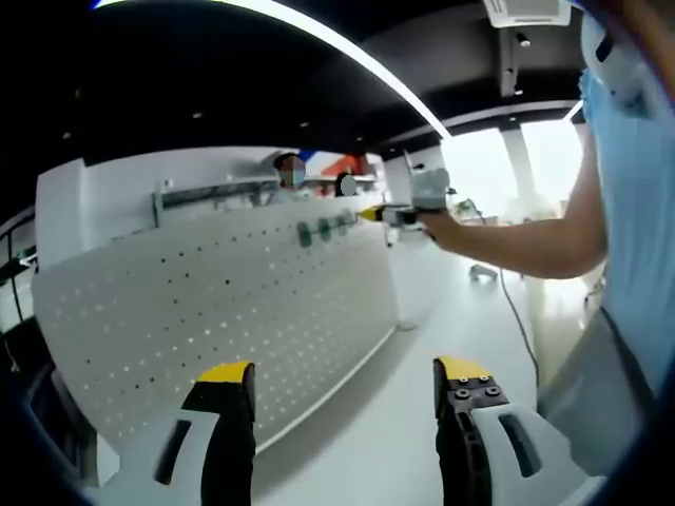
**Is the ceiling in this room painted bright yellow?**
No, the ceiling is dark.

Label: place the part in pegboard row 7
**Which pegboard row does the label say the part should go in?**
Row 7

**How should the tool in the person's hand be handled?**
Hold it by its handle, away from the tip.

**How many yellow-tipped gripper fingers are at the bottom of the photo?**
There are two yellow-tipped gripper fingers.

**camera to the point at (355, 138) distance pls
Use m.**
4.13

